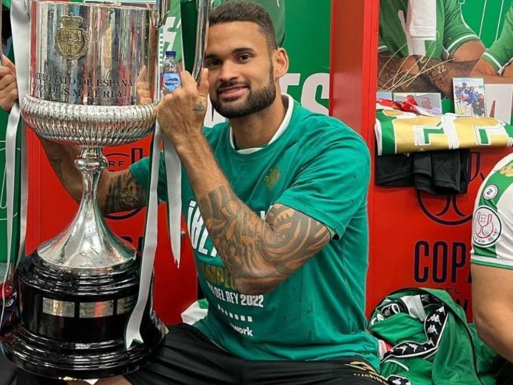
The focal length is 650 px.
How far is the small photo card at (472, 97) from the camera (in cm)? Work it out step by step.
Edges: (469, 77), (469, 116)
Physical span ≈ 14.2 cm
Span in the image = 116 − 77 = 39 px
Distance from the camera = focal length × physical span ÷ span in the image = 650 × 14.2 ÷ 39 = 236.7 cm
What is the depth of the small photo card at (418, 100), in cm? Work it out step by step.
Edges: (394, 100), (442, 101)
Physical span ≈ 17.3 cm
Span in the image = √((442 − 394)² + (101 − 100)²) = 48 px
Distance from the camera = focal length × physical span ÷ span in the image = 650 × 17.3 ÷ 48 = 234.3 cm
